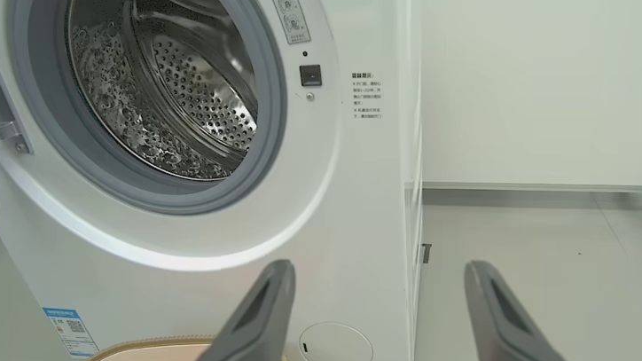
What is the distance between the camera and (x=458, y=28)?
923 millimetres

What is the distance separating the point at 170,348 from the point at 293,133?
325mm

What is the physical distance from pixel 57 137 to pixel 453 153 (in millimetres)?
804

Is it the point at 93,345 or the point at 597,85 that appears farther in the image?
the point at 597,85

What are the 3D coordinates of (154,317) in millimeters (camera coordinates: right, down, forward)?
(-238, 197, 625)

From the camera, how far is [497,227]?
1003 millimetres

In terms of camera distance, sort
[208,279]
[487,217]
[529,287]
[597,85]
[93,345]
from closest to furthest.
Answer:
[208,279] < [93,345] < [529,287] < [597,85] < [487,217]

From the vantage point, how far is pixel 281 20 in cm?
43.4

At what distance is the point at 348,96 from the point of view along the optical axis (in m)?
0.43

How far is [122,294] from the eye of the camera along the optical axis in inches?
24.27

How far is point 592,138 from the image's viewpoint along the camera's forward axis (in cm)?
94.8

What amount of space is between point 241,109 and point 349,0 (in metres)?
0.50

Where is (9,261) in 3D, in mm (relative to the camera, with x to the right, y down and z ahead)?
(-760, 198, 1097)

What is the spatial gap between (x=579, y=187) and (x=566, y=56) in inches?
12.63

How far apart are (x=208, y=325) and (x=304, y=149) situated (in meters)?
0.30

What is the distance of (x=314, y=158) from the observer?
0.48 m

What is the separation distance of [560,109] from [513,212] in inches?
10.64

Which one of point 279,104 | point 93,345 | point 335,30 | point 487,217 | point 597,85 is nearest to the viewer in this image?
point 335,30

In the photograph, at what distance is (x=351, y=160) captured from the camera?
0.46 meters

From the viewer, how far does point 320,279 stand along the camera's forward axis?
534 mm

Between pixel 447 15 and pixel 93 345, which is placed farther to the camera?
pixel 447 15

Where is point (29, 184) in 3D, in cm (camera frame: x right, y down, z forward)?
(-36.9, 0.6, 58.1)

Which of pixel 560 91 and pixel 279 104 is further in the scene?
pixel 560 91
